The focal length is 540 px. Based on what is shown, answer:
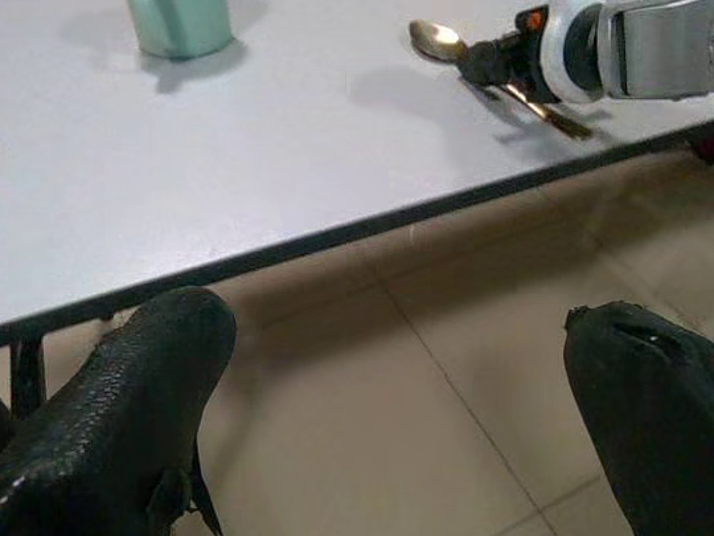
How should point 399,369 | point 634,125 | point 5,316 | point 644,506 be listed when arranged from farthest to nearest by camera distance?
point 399,369 → point 634,125 → point 5,316 → point 644,506

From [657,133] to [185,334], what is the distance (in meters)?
0.37

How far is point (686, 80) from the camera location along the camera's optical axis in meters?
0.26

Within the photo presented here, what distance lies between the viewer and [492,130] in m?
0.35

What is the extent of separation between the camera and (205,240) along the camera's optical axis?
278 millimetres

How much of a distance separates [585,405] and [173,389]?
0.221 ft

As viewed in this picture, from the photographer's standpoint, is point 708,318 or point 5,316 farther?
point 708,318

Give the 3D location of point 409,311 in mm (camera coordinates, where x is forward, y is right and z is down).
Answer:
(988, 95, 81)

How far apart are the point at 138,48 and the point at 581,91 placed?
319 mm

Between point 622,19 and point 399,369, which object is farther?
point 399,369

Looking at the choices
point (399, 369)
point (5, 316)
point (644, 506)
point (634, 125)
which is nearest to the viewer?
point (644, 506)

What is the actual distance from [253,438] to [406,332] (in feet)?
1.04

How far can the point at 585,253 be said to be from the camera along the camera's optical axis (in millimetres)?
1109

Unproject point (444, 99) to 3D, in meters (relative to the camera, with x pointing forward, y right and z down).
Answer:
(0.378, 0.061, -0.118)

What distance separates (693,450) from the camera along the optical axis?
0.217ft

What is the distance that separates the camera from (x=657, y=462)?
0.07 meters

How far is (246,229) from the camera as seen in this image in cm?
28.5

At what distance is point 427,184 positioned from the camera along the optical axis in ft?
1.03

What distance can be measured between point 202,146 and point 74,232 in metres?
0.09

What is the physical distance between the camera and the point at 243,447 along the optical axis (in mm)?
835

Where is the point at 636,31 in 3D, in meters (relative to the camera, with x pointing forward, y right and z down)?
(0.262, 0.136, -0.115)

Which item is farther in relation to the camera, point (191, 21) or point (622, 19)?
point (191, 21)

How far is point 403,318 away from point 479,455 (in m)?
0.27
